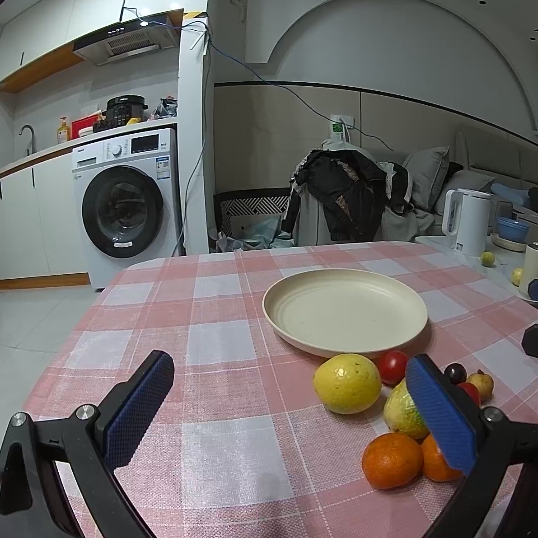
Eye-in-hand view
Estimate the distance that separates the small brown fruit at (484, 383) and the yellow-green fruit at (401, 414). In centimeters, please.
My estimate is 9.4 cm.
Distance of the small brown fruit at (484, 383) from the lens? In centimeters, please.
18.0 cm from the camera.
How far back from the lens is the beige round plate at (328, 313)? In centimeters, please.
I'd say 33.7 cm.
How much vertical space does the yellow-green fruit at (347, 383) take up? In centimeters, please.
I'd say 4.7 cm.
